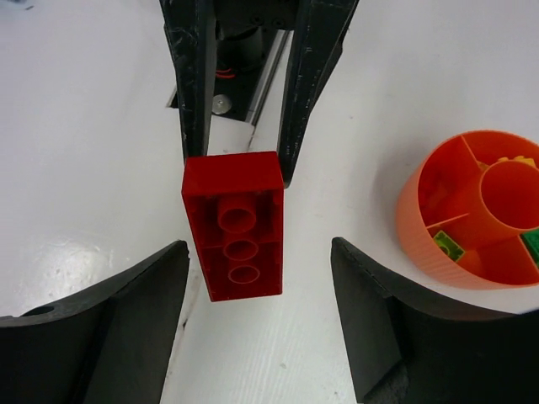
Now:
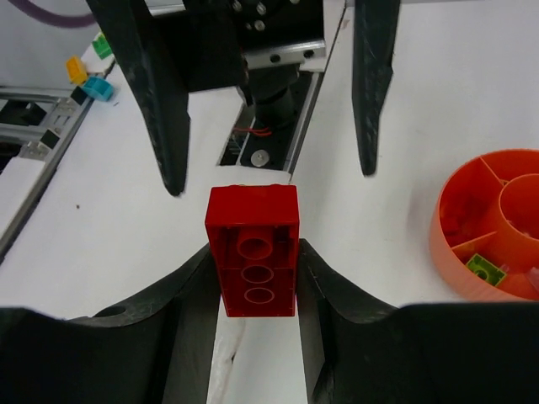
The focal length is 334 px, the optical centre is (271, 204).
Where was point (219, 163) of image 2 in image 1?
[170, 104]
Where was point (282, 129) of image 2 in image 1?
[246, 73]
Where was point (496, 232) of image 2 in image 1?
[469, 214]
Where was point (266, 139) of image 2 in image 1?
[228, 82]
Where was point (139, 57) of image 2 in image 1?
moved
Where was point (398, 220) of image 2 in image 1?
[364, 187]
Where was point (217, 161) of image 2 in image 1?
[168, 101]
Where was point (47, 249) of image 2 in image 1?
out of view
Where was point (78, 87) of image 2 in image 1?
out of view
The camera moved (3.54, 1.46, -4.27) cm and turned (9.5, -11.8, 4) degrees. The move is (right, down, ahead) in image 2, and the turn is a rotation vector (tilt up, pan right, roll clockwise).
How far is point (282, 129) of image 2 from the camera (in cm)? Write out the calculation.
Same point in image 1: (246, 73)
Lens distortion: small
With the camera's turn undone = (246, 73) rotated by (-9.5, 11.8, -4) degrees = (308, 133)
Parallax in x = 308 - 282 = 26 px
Pixels from centre = 308 - 271 = 37 px
Depth = (focal length × move right - pixels from centre × move ahead) / parallax = (334 × 3.54 - 37 × (-4.27)) / 26 = (1182.36 - (-157.99)) / 26 = 1340.35 / 26 = 51.6 cm
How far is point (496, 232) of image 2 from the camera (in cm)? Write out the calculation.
Same point in image 1: (469, 214)
Lens distortion: small
With the camera's turn undone = (469, 214) rotated by (-9.5, 11.8, -4) degrees = (584, 258)
Parallax in x = 584 - 496 = 88 px
Pixels from centre = 584 - 271 = 313 px
Depth = (focal length × move right - pixels from centre × move ahead) / parallax = (334 × 3.54 - 313 × (-4.27)) / 88 = (1182.36 - (-1336.51)) / 88 = 2518.87 / 88 = 28.6 cm
